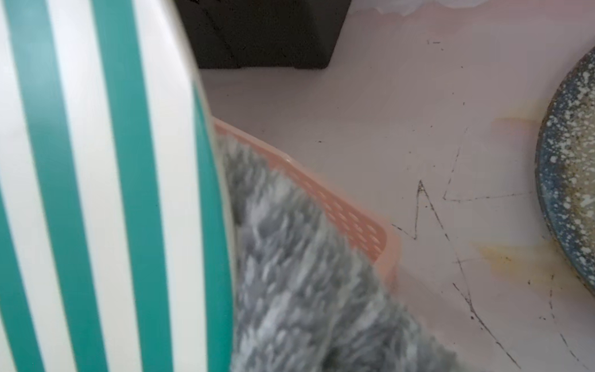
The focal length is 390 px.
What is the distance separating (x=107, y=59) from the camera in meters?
0.068

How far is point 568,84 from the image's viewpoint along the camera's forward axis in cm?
31.2

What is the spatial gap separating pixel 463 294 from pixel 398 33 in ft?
0.854

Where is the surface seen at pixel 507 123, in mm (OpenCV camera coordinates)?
(171, -46, 338)

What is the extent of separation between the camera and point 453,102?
1.195ft

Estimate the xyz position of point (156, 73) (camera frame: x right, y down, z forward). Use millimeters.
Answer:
(-25, -18, 68)

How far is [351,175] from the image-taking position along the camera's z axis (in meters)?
0.366

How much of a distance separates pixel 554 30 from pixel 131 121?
401 mm

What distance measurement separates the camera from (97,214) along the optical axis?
7.4cm

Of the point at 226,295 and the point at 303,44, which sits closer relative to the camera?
the point at 226,295

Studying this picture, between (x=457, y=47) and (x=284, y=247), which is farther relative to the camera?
(x=457, y=47)

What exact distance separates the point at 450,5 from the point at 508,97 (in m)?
0.123

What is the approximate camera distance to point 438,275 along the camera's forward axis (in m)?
0.300

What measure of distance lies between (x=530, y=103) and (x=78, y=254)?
1.184ft

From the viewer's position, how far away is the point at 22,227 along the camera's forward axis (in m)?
0.076

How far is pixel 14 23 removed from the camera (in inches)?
2.69

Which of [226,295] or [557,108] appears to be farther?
[557,108]

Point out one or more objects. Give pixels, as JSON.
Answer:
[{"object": "fluffy grey cloth", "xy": [363, 343]}]
